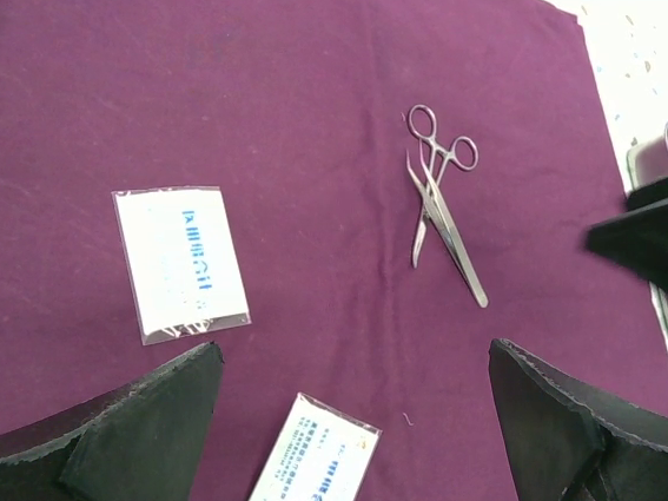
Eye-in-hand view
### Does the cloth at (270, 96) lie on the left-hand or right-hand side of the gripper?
left

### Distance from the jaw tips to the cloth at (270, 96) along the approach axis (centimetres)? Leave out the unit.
17.3

